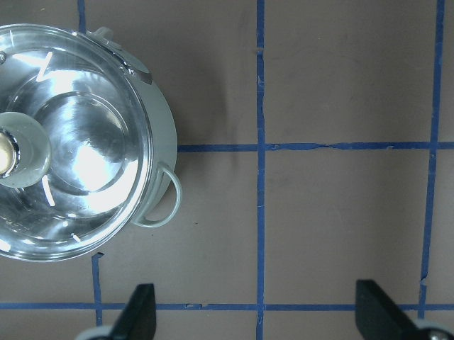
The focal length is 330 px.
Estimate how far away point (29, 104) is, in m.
0.399
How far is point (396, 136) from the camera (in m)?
0.450
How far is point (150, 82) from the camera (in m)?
0.383
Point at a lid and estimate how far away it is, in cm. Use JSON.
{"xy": [62, 81], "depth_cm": 38.9}
